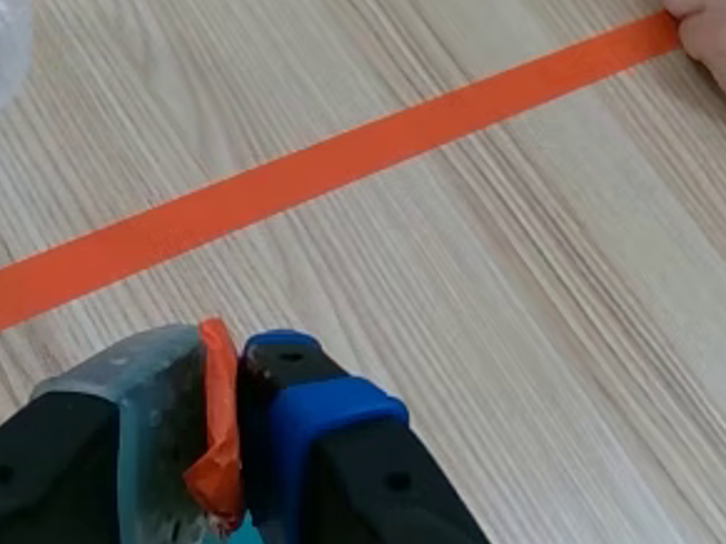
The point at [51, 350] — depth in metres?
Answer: 0.305 metres
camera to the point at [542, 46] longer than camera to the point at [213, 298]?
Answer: Yes
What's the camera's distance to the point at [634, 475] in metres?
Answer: 0.340 metres
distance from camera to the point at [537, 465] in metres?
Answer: 0.332 metres
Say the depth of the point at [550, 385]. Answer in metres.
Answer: 0.348 metres
